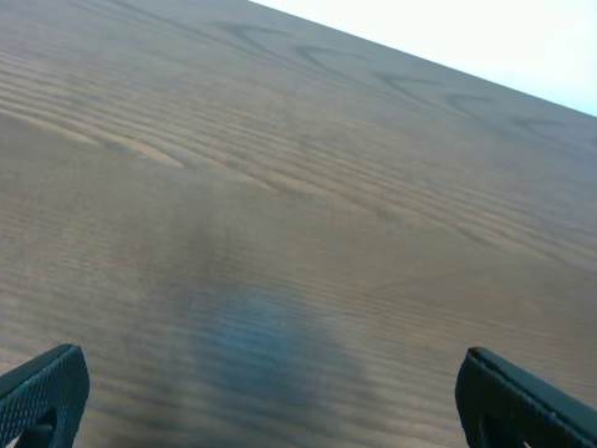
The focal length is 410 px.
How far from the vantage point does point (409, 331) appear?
277 mm

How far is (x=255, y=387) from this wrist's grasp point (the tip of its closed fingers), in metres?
0.134

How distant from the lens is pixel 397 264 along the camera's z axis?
1.027 ft

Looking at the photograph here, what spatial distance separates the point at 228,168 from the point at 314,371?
0.544ft

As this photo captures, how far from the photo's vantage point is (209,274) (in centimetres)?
25.0

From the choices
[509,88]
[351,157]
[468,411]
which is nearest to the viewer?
[468,411]

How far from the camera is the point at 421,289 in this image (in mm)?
305

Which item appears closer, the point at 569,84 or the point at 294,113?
the point at 294,113

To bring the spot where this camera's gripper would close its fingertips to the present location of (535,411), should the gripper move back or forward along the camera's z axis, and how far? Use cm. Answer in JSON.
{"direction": "back", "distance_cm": 2.4}

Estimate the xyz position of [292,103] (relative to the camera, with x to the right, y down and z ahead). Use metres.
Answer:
(-0.006, -0.121, 0.408)

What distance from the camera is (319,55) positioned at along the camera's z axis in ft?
1.635

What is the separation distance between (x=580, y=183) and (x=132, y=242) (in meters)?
0.518

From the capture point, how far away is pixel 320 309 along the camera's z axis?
10.35 inches

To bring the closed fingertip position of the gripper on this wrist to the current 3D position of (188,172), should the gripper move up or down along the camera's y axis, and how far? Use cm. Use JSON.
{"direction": "up", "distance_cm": 7.3}

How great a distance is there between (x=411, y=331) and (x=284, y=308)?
89 millimetres

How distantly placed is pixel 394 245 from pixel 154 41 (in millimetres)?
307

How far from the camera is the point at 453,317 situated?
0.979 ft

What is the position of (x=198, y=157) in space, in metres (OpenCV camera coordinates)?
(-0.079, -0.052, 0.313)

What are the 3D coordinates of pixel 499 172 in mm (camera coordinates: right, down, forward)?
(219, -57, 458)

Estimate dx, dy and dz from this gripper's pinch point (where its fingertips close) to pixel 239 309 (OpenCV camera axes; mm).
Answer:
(-28, 18, 148)

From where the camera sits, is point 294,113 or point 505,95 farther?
point 505,95

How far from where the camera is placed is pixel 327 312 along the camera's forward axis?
263mm

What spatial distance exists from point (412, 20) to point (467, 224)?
360 millimetres

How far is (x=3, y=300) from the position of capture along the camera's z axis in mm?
198

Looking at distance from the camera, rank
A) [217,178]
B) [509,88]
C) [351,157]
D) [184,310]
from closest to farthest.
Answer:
[184,310]
[217,178]
[351,157]
[509,88]

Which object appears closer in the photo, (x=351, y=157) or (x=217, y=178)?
(x=217, y=178)

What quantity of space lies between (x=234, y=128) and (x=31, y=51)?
7.24 inches
